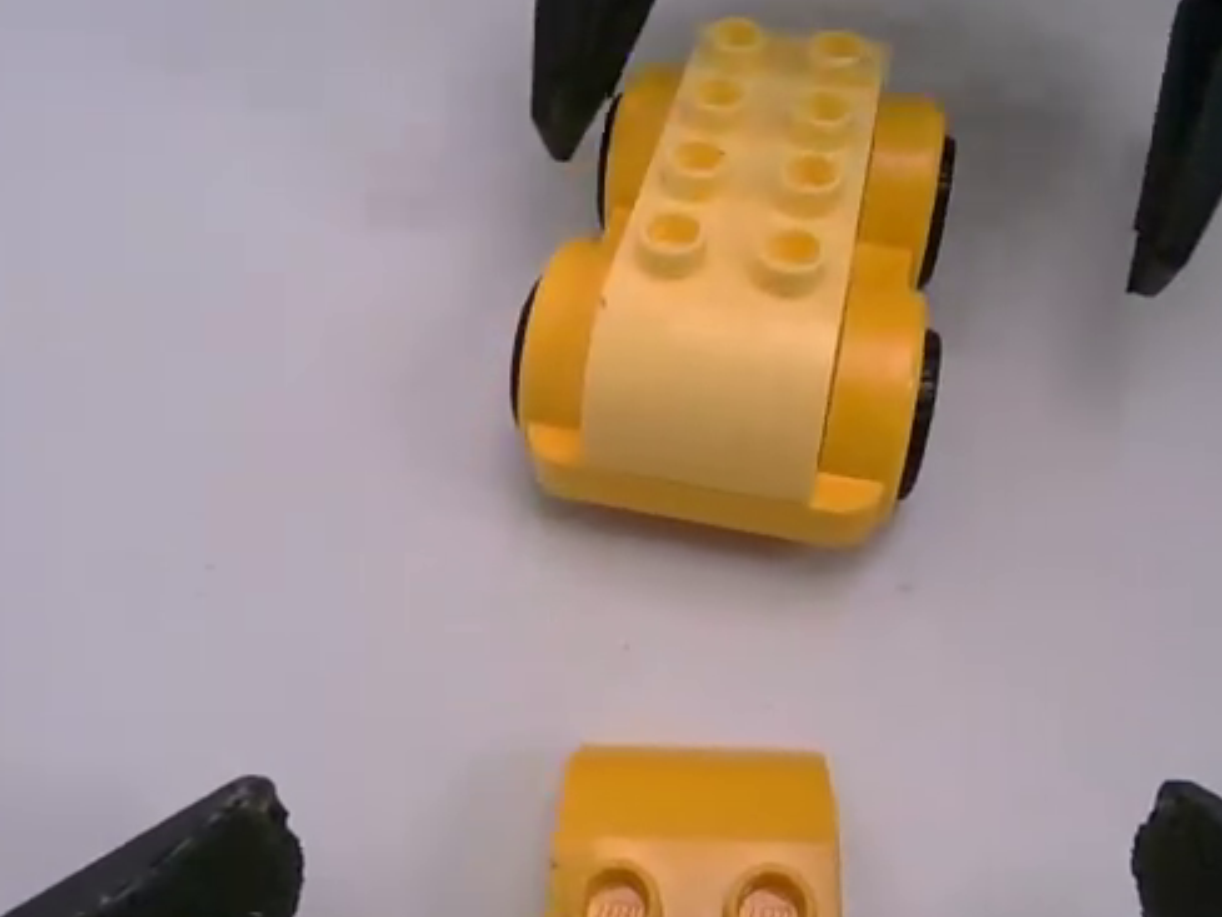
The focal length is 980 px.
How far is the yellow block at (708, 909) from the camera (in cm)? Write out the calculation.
True span ≈ 3.1 cm
Edges: (548, 909), (838, 909)
Apparent span = 838 - 548 = 290 px
Distance from the camera = focal length * true span / apparent span = 980 * 3.1 / 290 = 10.5 cm
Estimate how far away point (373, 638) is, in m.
0.142
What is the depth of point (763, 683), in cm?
14.0
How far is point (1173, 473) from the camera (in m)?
0.163
